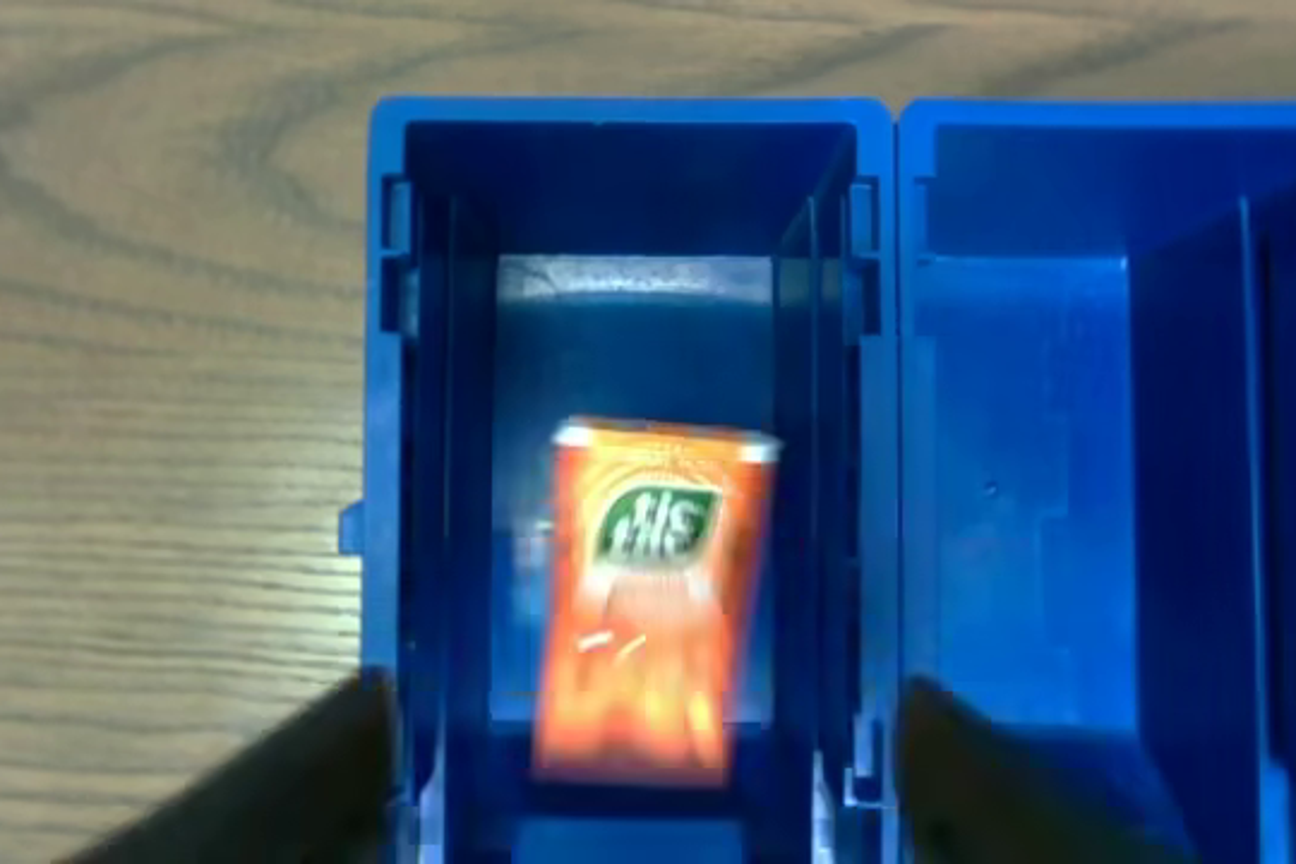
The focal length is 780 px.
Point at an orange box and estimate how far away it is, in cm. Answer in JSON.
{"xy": [663, 488], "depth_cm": 18.7}
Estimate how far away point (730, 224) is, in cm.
20.2
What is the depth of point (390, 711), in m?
0.101
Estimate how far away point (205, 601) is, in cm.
22.5
